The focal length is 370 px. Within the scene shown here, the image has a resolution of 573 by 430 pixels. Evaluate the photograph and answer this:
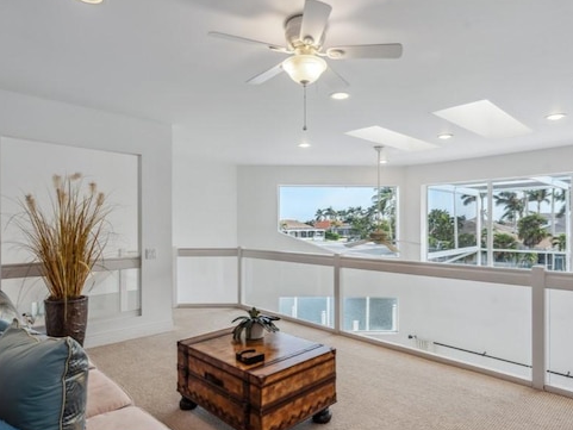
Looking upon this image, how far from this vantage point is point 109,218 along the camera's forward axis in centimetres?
418

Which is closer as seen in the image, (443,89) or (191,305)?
(443,89)

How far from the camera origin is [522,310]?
9.77 ft

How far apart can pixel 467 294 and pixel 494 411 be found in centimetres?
126

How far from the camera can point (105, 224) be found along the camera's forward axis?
412 centimetres

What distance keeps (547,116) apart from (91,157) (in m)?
4.90

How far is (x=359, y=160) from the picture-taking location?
6.75 m

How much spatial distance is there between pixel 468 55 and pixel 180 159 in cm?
508

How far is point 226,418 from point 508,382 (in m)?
2.26

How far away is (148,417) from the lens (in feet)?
5.44

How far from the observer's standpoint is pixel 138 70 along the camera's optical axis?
3.02 metres

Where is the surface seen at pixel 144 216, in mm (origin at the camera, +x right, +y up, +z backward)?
(-1599, -25, -4359)

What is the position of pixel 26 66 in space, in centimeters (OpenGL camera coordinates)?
(-193, 111, -300)

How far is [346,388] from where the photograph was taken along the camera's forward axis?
2799 millimetres

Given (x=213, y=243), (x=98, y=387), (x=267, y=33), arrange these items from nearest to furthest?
1. (x=98, y=387)
2. (x=267, y=33)
3. (x=213, y=243)

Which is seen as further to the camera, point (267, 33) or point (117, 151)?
point (117, 151)

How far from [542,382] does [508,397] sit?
0.36m

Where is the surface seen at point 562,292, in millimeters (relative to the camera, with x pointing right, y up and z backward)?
(2171, -609, -2730)

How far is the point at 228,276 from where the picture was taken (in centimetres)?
581

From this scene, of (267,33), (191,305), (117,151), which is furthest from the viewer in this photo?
(191,305)

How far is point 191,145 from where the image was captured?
18.8 ft

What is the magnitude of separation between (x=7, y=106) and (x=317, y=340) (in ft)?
12.2

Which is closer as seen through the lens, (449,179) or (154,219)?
(154,219)
